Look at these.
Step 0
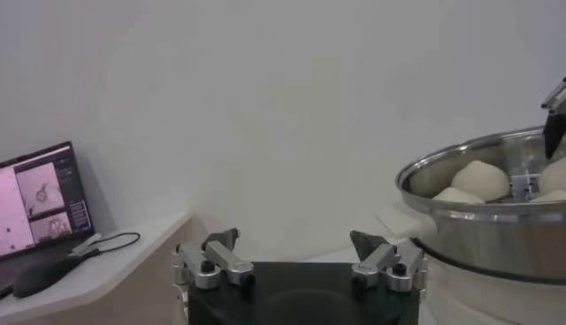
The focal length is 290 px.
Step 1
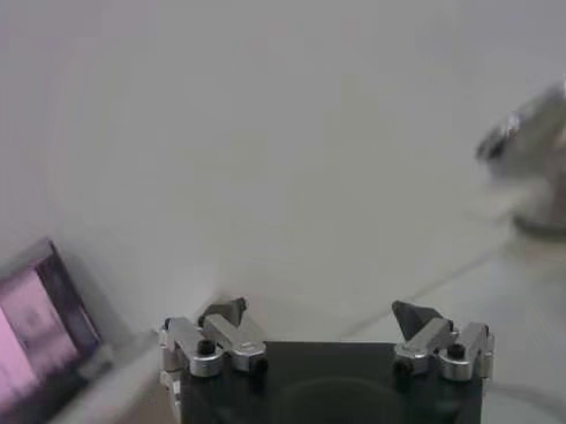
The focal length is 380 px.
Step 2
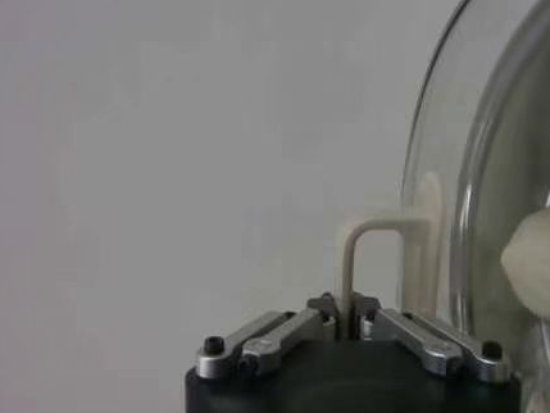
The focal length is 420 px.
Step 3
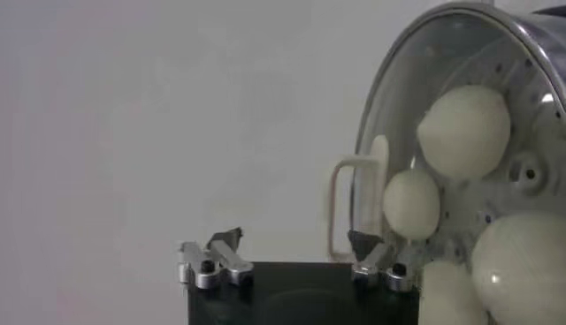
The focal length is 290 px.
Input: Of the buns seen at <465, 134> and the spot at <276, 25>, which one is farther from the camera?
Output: spot at <276, 25>
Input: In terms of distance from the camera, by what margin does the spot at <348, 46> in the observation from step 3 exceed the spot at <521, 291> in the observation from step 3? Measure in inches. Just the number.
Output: 14.8
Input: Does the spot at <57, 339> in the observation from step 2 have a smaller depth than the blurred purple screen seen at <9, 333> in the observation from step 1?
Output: Yes.
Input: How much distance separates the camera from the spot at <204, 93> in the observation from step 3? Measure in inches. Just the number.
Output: 21.0
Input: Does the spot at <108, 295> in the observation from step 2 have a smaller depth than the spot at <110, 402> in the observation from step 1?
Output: No.
